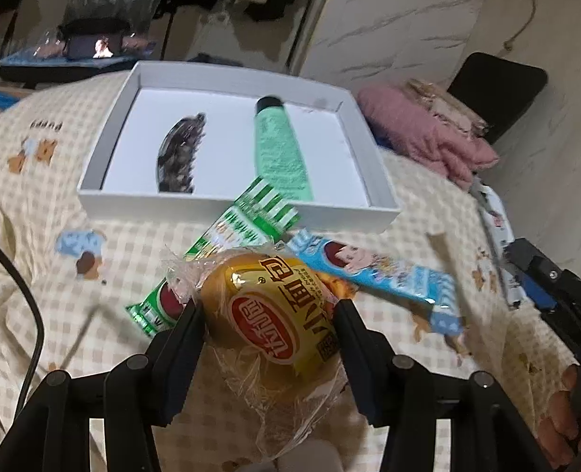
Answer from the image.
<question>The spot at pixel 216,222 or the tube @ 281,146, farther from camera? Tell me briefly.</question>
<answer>The tube @ 281,146, by depth.</answer>
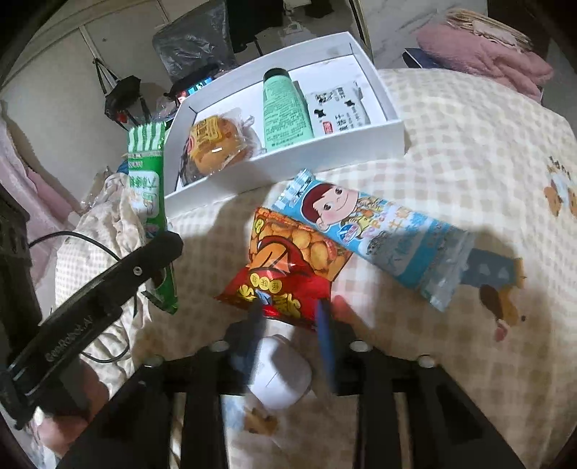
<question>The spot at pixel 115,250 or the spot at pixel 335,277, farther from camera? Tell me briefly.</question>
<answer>The spot at pixel 115,250, by depth.</answer>
